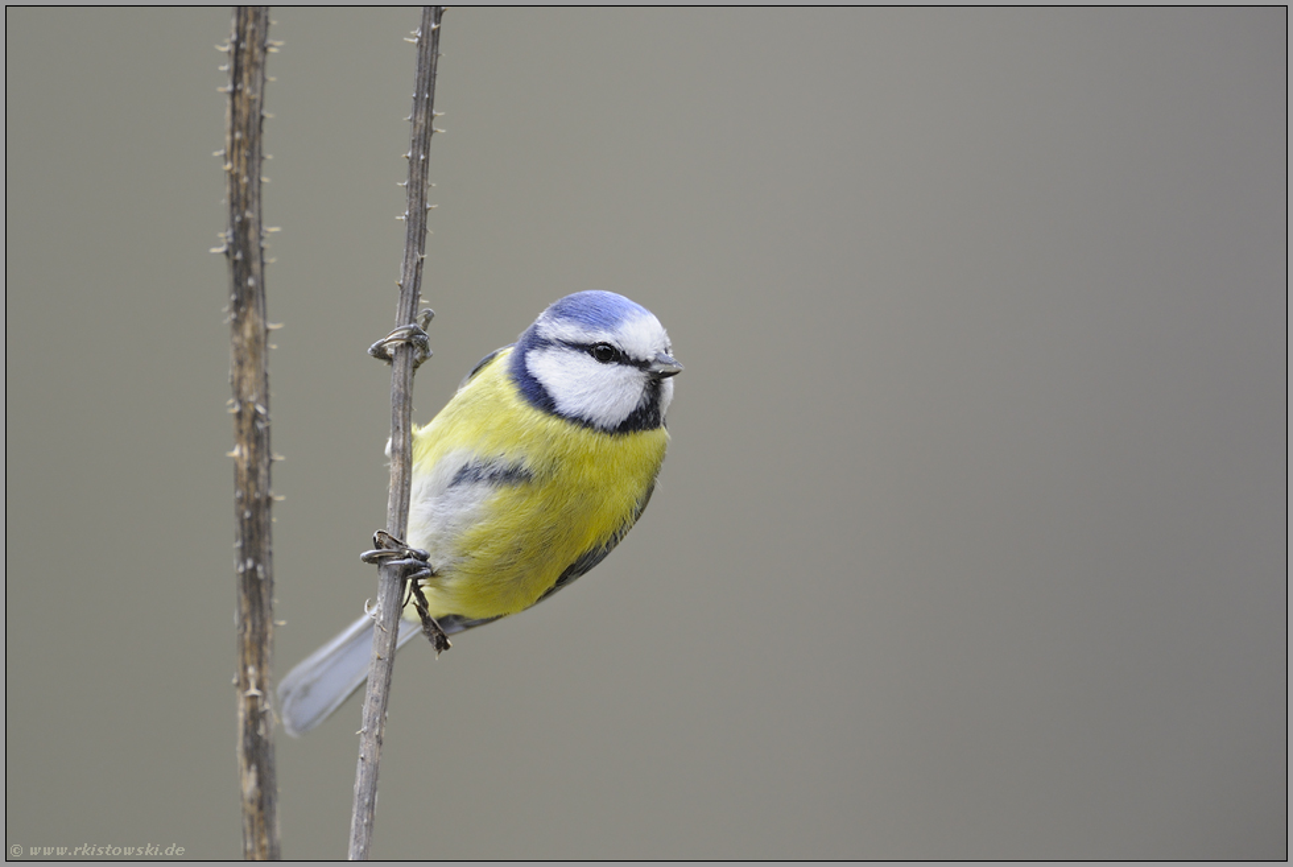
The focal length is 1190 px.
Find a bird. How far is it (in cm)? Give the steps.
Location: (520, 481)
Endpoints: (298, 734), (655, 318)
Span in pixels = √((655 − 298)² + (734 − 318)²) = 548 px
Real span ≈ 11.5 cm
Depth = focal length × real span / span in pixels = 1190 × 11.5 / 548 = 25.0 cm
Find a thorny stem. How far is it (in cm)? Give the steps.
Location: (396, 442)
Endpoints: (363, 858), (436, 7)
Span in pixels = √((436 − 363)² + (858 − 7)²) = 854 px
Real span ≈ 14.4 cm
Depth = focal length × real span / span in pixels = 1190 × 14.4 / 854 = 20.1 cm
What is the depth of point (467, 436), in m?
0.252
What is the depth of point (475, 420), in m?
0.254
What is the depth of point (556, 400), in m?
0.249
